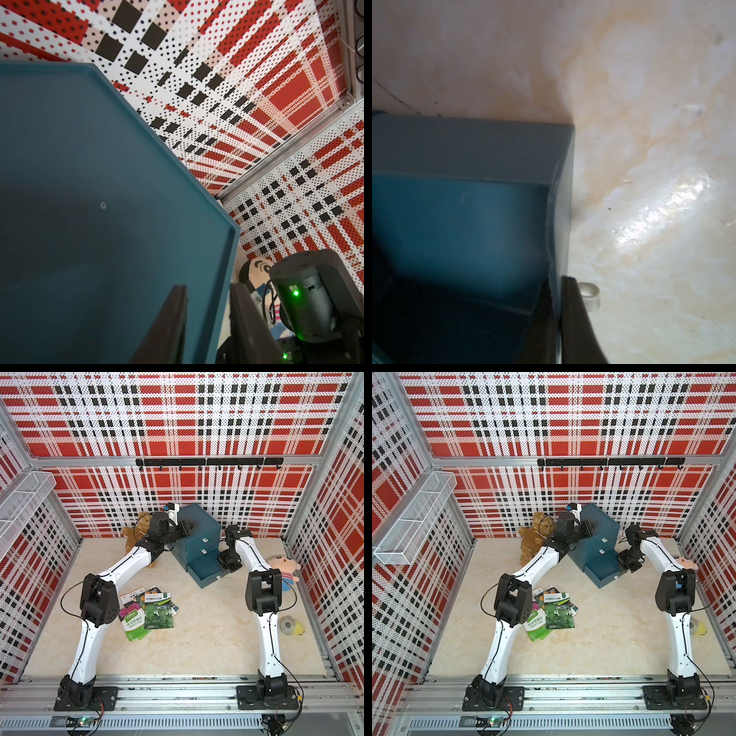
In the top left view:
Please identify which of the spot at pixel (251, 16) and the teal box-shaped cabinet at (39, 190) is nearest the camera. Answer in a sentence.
Checking the spot at pixel (251, 16) against the teal box-shaped cabinet at (39, 190), the one with less depth is the teal box-shaped cabinet at (39, 190).
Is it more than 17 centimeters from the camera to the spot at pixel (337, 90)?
yes
